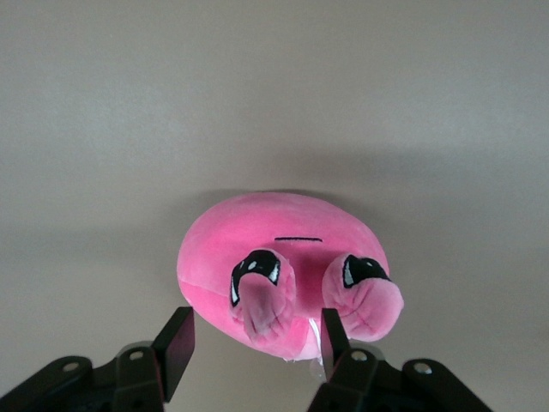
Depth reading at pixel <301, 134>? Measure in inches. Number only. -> 13.6
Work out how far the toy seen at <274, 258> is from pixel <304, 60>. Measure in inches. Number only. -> 8.7
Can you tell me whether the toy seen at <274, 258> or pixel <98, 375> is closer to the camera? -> pixel <98, 375>
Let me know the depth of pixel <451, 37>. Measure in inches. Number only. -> 13.3
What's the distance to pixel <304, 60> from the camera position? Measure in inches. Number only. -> 13.1
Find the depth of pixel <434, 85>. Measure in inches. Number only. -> 13.7
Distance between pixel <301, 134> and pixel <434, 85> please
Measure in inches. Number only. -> 5.9
